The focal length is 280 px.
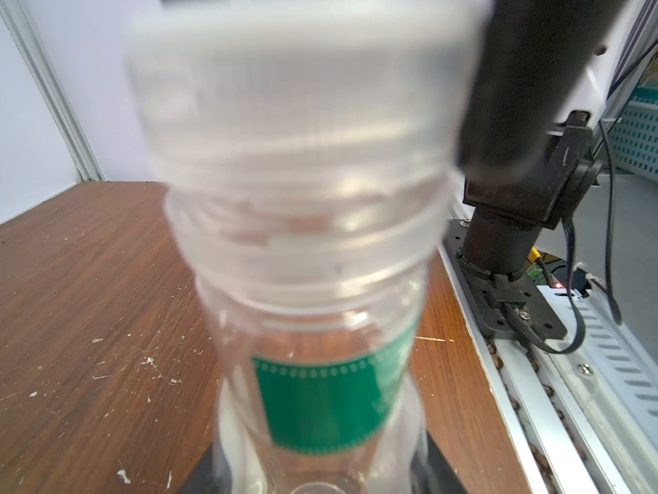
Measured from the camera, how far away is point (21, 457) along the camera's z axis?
0.165 meters

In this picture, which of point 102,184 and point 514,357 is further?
point 102,184

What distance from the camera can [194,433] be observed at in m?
0.185

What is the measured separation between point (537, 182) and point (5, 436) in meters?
0.471

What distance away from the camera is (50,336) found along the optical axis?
0.249 metres

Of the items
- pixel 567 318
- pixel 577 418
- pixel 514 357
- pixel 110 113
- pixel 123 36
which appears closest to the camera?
pixel 577 418

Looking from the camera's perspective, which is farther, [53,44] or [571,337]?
[53,44]

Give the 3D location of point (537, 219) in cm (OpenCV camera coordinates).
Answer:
(19.3, -2.2, 28.1)

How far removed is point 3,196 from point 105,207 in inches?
6.99

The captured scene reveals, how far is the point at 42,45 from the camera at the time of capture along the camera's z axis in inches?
19.47

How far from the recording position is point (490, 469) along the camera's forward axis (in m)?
0.180

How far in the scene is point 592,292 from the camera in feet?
1.041

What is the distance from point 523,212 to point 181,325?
349 millimetres

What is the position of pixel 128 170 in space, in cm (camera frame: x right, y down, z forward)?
(-45.8, -16.1, 60.2)

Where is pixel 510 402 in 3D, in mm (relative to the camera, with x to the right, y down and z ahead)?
(142, 115, 225)

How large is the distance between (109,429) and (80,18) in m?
0.644

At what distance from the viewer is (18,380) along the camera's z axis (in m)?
0.211

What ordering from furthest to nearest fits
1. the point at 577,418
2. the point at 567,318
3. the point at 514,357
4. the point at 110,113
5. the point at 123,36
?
the point at 110,113, the point at 123,36, the point at 567,318, the point at 514,357, the point at 577,418

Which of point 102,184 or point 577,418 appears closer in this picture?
point 577,418

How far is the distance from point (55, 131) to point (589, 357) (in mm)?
905

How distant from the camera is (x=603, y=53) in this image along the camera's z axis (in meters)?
0.227

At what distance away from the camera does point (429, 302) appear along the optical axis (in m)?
0.300

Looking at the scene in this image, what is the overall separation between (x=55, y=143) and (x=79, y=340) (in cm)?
53.1
